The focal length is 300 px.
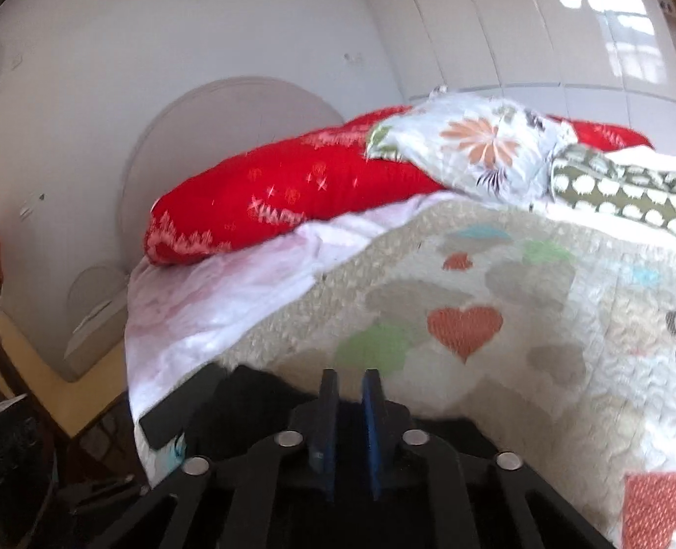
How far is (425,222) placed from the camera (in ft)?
1.898

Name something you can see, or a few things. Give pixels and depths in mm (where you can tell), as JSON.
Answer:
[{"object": "floral pillow", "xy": [479, 145], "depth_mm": 563}, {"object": "green dotted pillow", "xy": [636, 195]}, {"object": "white sheet", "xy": [224, 298], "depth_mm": 629}, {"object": "pants", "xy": [254, 405], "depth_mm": 284}, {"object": "red pillow", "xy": [268, 199], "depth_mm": 735}]

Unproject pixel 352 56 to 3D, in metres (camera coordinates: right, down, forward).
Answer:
(0.092, -1.590, 1.775)

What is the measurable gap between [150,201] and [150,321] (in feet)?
2.944

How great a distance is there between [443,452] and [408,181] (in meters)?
0.693

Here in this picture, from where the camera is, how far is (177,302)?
719 mm

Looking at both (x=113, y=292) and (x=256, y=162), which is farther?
(x=113, y=292)

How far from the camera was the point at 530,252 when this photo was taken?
1.250 ft

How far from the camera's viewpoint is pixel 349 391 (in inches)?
12.20

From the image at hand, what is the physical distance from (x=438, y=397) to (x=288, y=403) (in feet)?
0.484

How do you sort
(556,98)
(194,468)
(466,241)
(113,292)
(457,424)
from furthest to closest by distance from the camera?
(556,98) > (113,292) > (466,241) > (457,424) > (194,468)

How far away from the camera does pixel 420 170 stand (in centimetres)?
67.0

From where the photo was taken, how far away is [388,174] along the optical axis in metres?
0.690

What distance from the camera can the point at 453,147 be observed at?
0.573 meters

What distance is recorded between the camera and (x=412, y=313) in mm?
383

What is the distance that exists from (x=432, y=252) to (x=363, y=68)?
6.664 feet

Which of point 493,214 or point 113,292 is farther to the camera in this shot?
point 113,292

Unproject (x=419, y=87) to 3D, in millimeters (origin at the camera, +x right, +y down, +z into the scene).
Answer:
(622, -1489, 1991)
